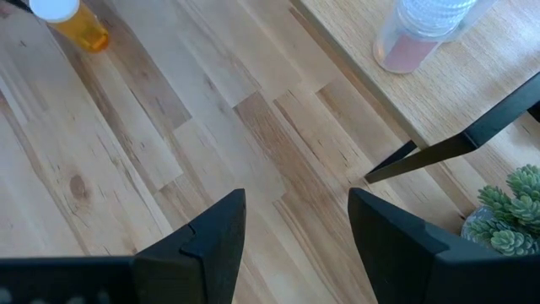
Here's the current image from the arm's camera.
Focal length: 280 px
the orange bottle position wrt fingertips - left: 22.9 cm, up: 9.2 cm, forward: 21.8 cm
